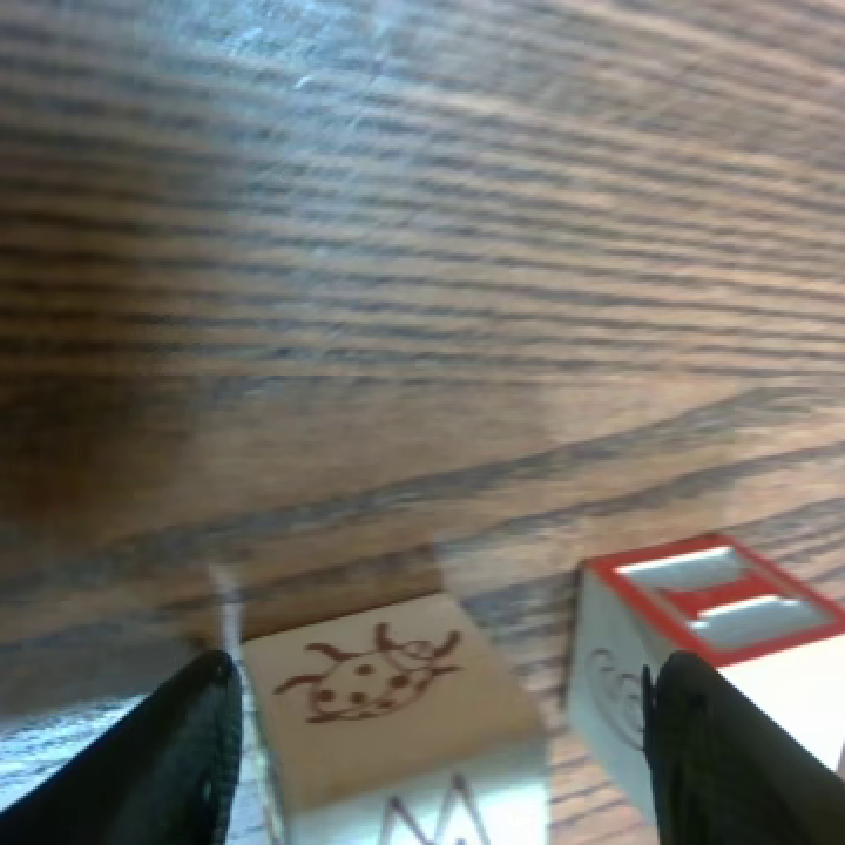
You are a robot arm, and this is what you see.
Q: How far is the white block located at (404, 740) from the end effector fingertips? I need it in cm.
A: ~1.2 cm.
